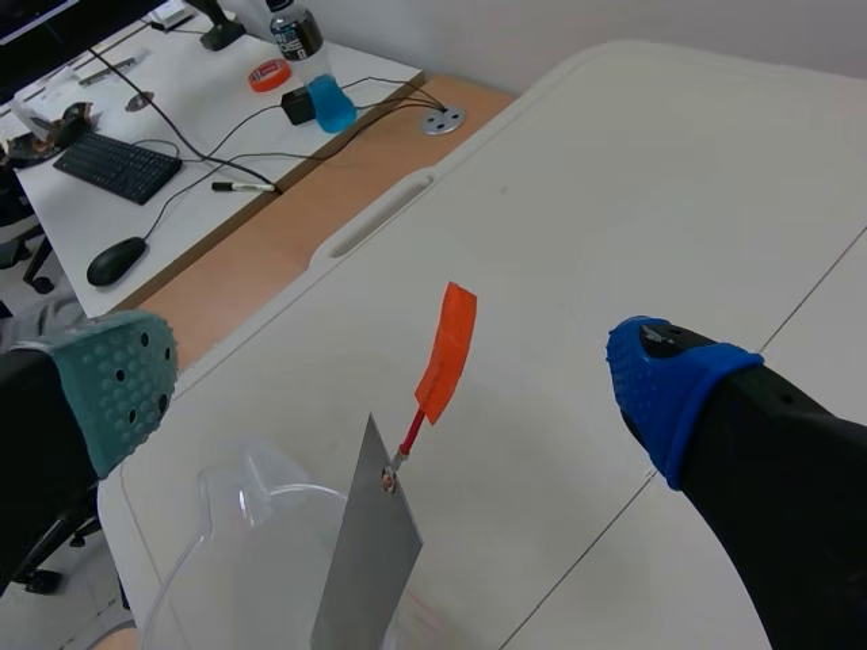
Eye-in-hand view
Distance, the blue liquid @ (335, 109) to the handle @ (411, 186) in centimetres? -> 54.4
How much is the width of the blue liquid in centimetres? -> 5.9
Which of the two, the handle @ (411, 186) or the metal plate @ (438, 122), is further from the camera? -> metal plate
